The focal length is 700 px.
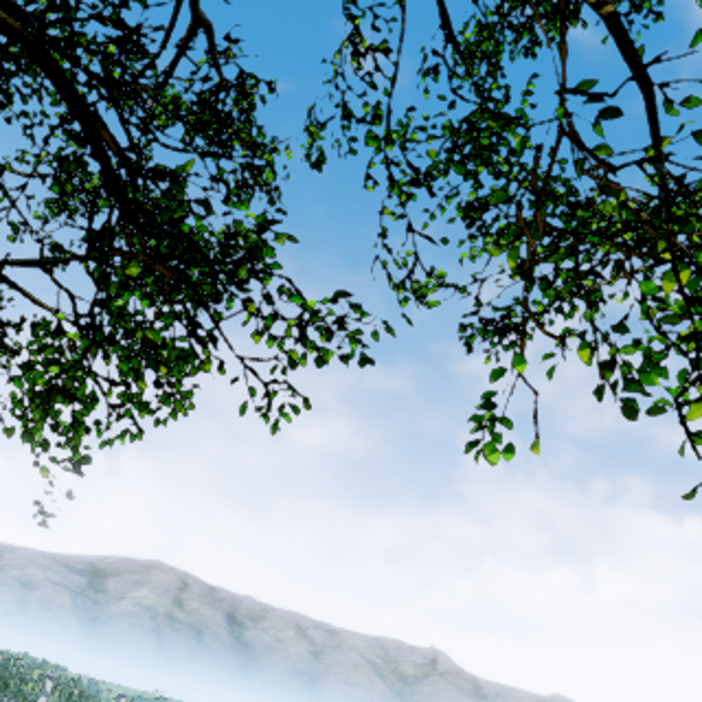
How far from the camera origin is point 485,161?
17595 millimetres

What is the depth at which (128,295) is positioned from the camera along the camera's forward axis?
964 centimetres

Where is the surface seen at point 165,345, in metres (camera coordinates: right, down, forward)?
(-2.81, -0.05, 10.08)

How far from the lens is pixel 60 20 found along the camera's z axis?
9.61 metres

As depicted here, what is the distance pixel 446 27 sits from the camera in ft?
50.5

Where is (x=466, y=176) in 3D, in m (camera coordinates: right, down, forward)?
(2.49, -4.02, 17.58)

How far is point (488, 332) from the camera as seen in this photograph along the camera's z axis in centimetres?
1986

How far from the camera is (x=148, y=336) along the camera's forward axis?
10067 millimetres

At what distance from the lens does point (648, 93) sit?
5.71 m

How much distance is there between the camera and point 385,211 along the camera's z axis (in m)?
14.6

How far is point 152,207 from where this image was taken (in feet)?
32.9
